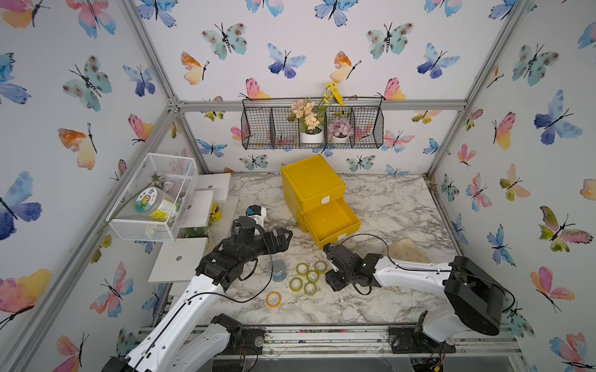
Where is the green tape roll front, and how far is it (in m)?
(310, 288), 0.864 m
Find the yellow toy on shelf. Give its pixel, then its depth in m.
(216, 214), 1.002 m
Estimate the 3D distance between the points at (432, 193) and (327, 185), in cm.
63.0
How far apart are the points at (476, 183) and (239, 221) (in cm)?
92.2
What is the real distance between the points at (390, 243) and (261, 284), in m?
0.552
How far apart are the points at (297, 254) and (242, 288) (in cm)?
24.1
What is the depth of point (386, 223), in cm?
105.0
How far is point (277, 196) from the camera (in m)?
1.146
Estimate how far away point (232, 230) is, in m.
0.553
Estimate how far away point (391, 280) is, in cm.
57.4
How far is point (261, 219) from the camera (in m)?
0.683
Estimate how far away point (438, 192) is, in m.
1.218
